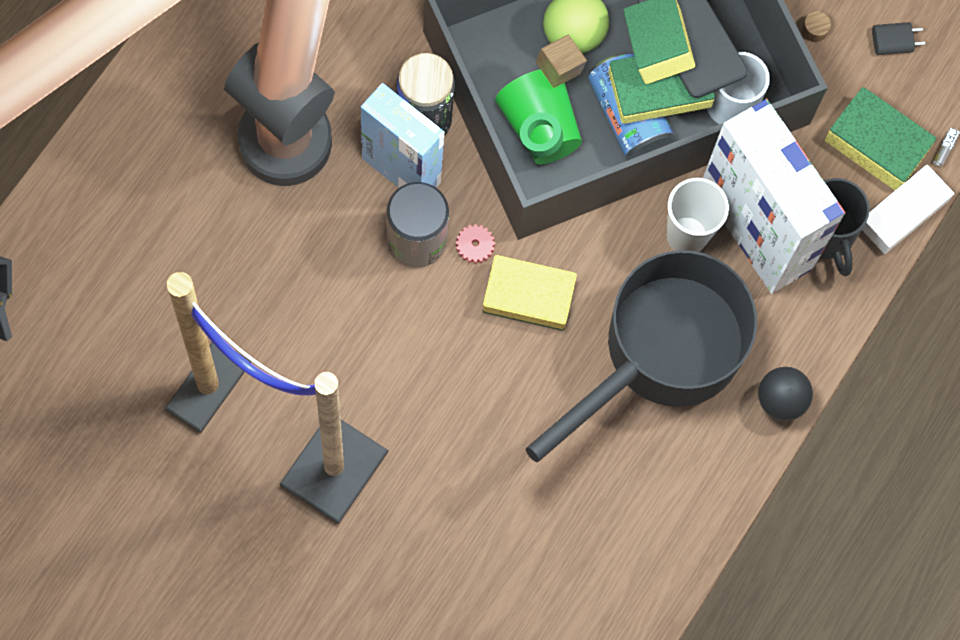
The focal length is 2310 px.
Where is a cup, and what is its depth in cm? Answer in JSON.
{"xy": [695, 214], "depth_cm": 283.3}
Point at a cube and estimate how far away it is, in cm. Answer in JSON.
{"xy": [561, 61], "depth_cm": 276.5}
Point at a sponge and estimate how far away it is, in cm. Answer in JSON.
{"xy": [658, 39], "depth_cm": 275.9}
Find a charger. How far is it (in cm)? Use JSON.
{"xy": [894, 38], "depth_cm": 290.7}
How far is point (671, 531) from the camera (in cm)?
273.6
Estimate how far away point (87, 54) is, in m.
2.317
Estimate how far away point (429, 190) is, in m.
2.730
